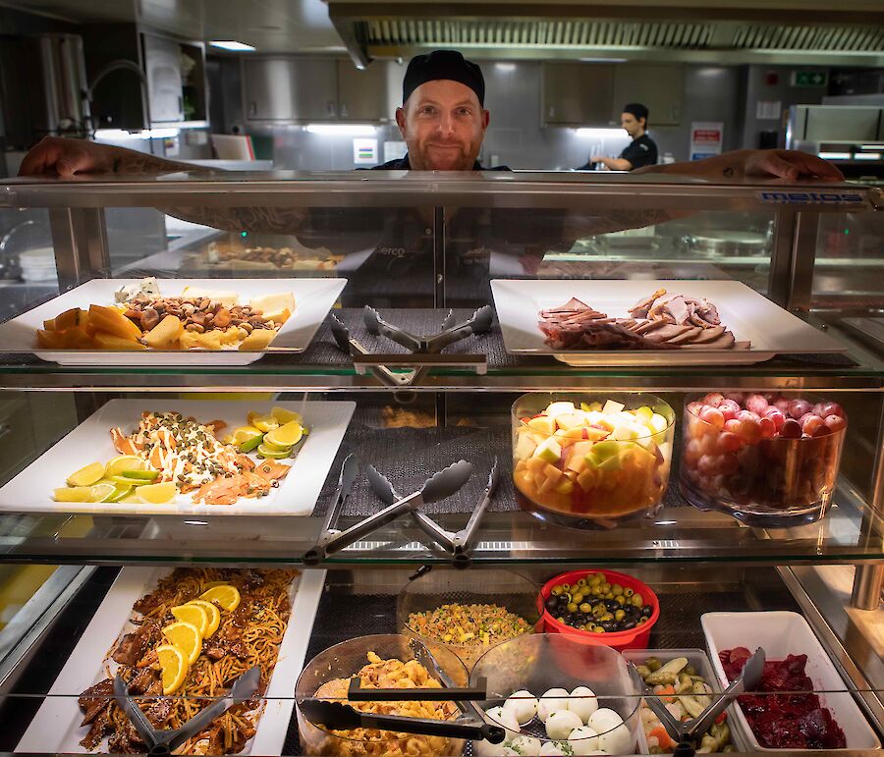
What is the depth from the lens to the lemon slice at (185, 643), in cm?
157.1
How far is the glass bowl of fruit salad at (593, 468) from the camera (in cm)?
129.9
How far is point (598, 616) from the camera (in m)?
1.611
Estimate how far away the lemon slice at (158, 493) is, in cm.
138.1
